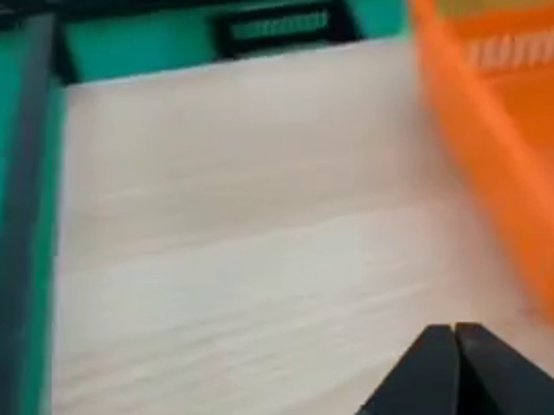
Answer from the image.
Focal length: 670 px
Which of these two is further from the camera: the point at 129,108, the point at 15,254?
point at 129,108

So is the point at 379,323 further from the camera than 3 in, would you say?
Yep.

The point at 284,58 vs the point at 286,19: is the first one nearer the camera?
Yep.

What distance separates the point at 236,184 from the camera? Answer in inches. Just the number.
9.9

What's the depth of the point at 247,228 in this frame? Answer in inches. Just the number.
9.3

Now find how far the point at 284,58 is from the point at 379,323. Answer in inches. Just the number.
5.9

